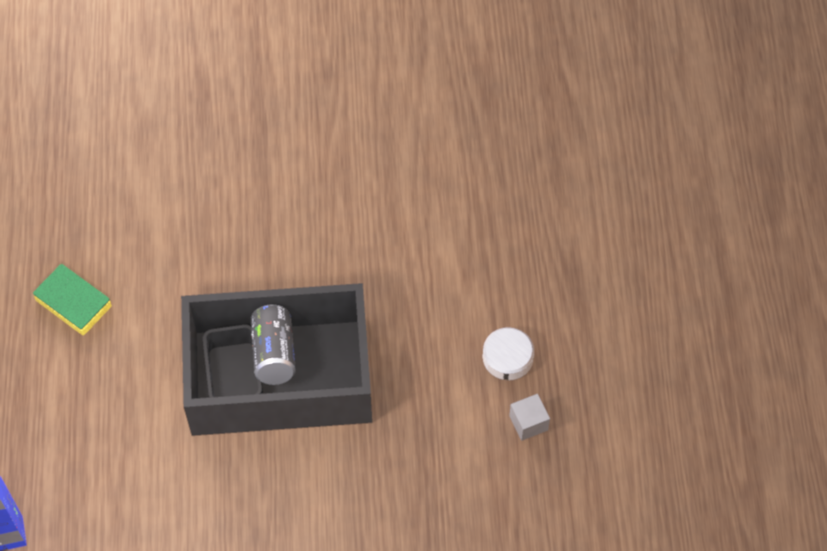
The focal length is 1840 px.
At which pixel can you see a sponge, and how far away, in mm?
(71,299), 3135 mm

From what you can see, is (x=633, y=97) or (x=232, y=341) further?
(x=633, y=97)

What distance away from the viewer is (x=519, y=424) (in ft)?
9.867

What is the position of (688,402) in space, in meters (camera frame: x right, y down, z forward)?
(0.459, 0.212, 3.072)

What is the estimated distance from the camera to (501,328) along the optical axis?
310.2 cm

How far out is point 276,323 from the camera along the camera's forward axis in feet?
9.882

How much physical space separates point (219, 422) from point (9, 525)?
372 mm

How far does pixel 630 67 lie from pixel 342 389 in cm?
87.5

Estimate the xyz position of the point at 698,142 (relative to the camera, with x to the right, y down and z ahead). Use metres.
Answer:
(0.511, -0.239, 3.308)

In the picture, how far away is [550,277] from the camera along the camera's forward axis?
318.2 centimetres

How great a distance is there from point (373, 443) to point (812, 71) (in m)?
1.084

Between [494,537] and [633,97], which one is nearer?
[494,537]

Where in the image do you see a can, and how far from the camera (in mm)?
(508, 354), 3076 mm

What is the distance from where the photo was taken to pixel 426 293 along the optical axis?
10.396 feet

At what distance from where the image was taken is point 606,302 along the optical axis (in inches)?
124.37

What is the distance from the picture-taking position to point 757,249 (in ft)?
10.520

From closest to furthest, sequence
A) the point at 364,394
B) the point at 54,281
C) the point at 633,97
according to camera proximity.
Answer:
1. the point at 364,394
2. the point at 54,281
3. the point at 633,97

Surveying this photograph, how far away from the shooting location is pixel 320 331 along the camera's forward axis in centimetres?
313.2

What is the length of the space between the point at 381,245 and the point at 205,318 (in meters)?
0.342
